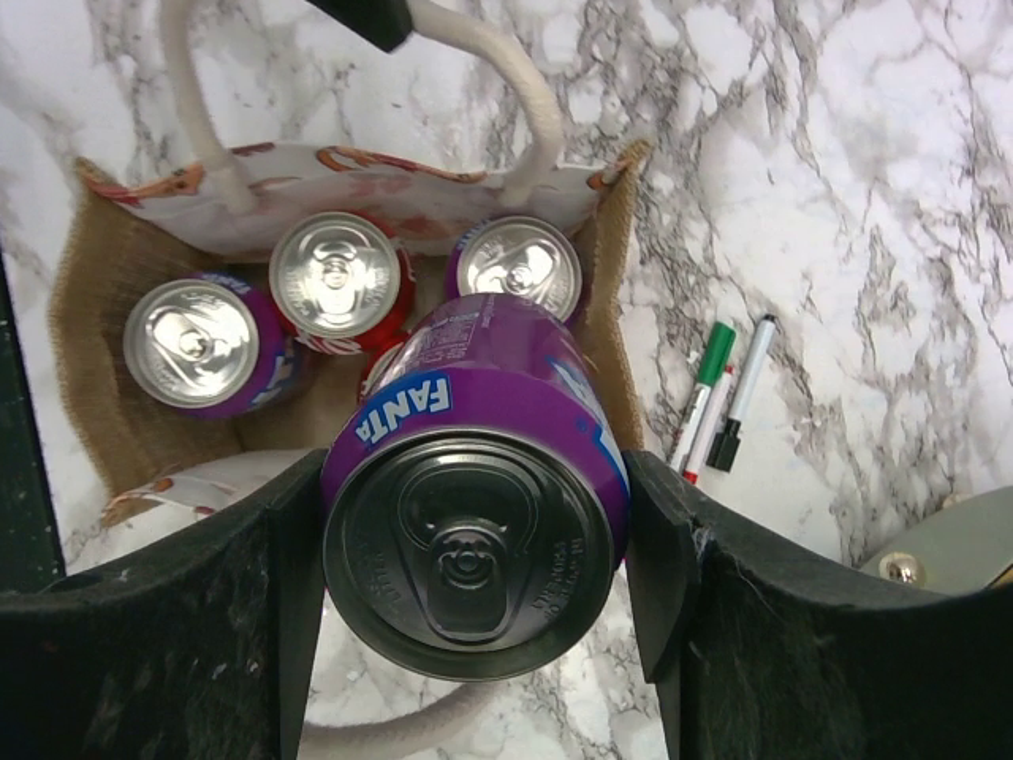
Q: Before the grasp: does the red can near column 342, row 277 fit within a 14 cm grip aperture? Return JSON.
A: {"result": true}
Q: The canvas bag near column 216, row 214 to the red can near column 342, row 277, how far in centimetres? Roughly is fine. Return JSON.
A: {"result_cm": 6}
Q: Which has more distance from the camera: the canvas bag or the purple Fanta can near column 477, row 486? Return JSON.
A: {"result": "canvas bag"}
